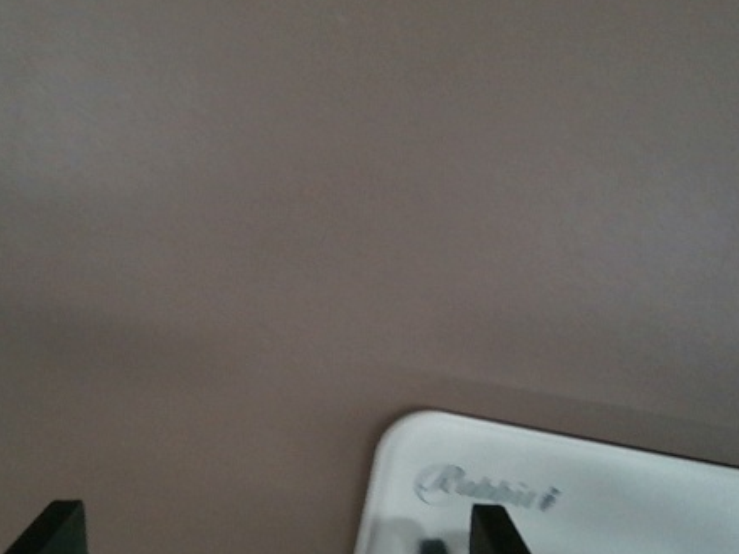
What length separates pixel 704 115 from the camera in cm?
39.8

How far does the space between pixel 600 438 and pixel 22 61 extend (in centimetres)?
42.3

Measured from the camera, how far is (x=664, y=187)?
0.401 metres

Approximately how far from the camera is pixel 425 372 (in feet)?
1.330

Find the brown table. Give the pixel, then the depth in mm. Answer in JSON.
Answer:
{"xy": [280, 135], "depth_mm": 391}

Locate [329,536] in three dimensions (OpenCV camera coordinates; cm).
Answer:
(-2.6, 16.6, 41.2)

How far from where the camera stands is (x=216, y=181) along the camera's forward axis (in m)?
0.392

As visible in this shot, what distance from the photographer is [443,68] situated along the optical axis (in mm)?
391

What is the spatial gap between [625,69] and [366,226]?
17.6 cm

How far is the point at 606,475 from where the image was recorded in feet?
1.349

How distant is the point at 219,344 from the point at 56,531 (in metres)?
0.273

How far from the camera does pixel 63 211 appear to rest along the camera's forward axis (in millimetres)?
390

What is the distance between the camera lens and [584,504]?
41.2cm

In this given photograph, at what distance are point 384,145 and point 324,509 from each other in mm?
230

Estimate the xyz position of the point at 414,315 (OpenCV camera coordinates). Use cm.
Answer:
(2.7, 2.4, 40.2)
